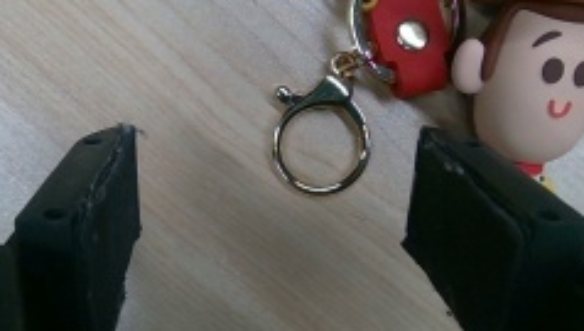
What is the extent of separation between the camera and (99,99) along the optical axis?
11.8 cm

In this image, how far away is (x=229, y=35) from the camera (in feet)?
0.405

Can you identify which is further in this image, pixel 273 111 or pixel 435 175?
pixel 273 111

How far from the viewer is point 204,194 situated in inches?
4.84

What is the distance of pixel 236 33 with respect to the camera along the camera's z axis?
124 millimetres

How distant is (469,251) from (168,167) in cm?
6.7

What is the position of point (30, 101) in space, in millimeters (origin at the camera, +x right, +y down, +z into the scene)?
(-60, -15, 116)

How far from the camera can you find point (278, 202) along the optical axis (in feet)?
0.413

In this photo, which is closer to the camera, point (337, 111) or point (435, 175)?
point (435, 175)

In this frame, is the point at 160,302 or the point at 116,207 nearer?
the point at 116,207

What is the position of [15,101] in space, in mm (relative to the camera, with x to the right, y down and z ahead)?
(-63, -15, 115)

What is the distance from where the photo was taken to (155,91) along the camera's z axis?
12.1 cm

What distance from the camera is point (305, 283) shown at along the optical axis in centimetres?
12.7

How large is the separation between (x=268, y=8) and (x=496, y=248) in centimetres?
7.5

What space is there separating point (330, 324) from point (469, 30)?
0.078 metres

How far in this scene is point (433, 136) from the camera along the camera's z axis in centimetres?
10.3

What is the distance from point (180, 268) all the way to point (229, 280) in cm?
1.2

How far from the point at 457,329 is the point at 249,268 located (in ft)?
0.172

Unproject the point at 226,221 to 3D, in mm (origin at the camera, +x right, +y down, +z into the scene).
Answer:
(-15, 13, 124)

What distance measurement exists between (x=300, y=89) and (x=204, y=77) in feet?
0.074

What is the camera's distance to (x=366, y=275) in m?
0.130
